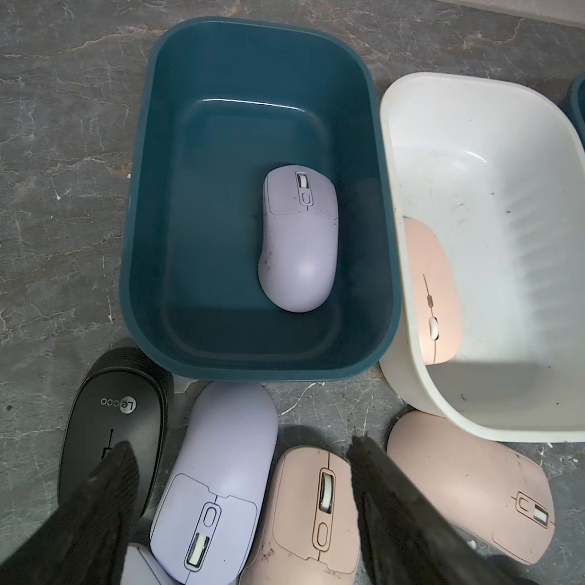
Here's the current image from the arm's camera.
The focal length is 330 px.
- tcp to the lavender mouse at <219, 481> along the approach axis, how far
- Ignoring sideways offset, the lavender mouse at <219, 481> is ahead of the fingertips along the gripper's pointing direction by 2.2 in.
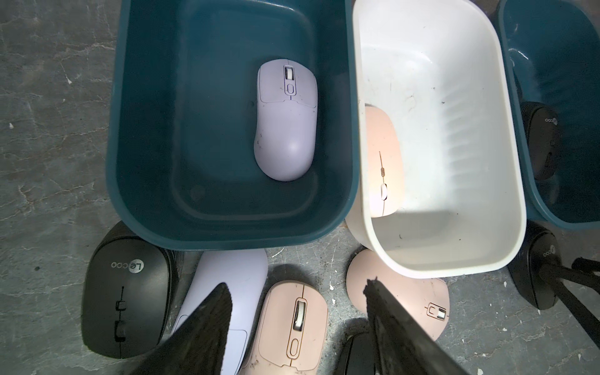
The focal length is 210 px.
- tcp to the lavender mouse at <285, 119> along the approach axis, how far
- Ignoring sideways offset, the lavender mouse at <285, 119> is ahead of the fingertips along the gripper's pointing direction by 4.8 in.
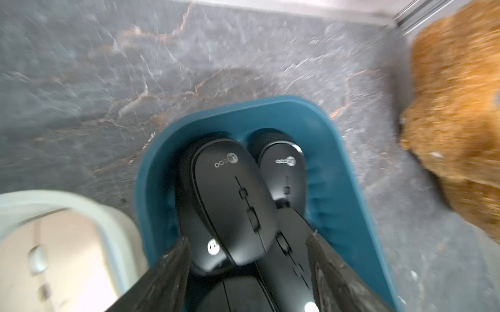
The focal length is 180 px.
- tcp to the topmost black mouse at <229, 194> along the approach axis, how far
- Ignoring sideways offset, the topmost black mouse at <229, 194> is ahead of the fingertips along the gripper's pointing direction by 1.5 in.
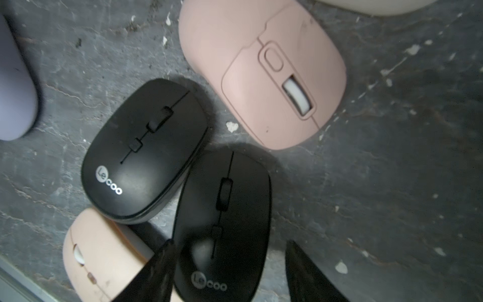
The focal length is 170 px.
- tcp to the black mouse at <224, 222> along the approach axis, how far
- Ignoring sideways offset, the black mouse at <224, 222> is ahead of the fingertips along the gripper's pointing direction by 0.3 in.
